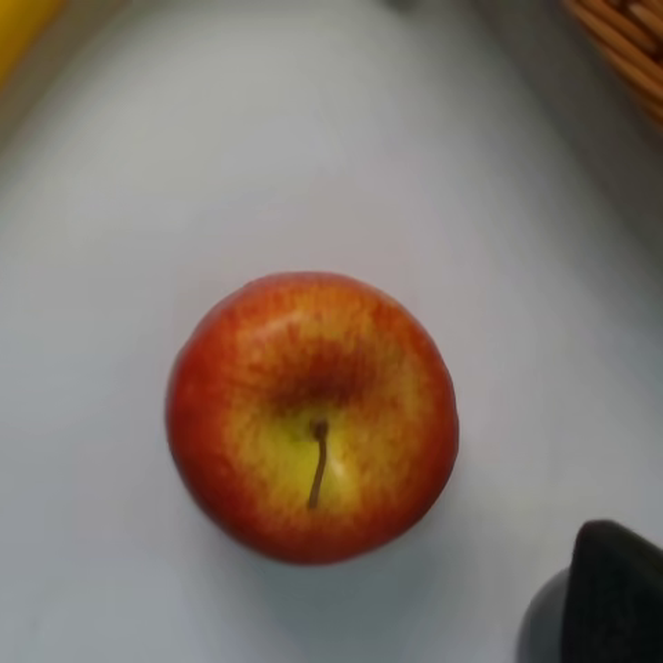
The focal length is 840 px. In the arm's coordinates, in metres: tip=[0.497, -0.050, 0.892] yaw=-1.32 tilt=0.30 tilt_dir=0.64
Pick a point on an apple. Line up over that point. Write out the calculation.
Apple: at (311, 410)
Where the gripper would land: (264, 413)
Offset right in the image ≈ 0.012 m
Offset up in the image ≈ 0.000 m
Image right, in the arm's axes = (cos(yaw), sin(yaw)) = (cos(-1.32), sin(-1.32)) = (0.248, -0.969)
Image up, in the arm's axes = (-sin(yaw), cos(yaw)) = (0.969, 0.248)
Move = offset right * image right + offset up * image up = 0.012 * (0.248, -0.969) + 0.000 * (0.969, 0.248) = (0.003, -0.012) m
New position = tip + move = (0.497, -0.050) + (0.003, -0.012) = (0.500, -0.062) m
Distance to move = sqrt(0.003^2 + (-0.012)^2) = 0.012 m
Already lined up (within 0.02 m)? 0.012 < 0.02, so yes
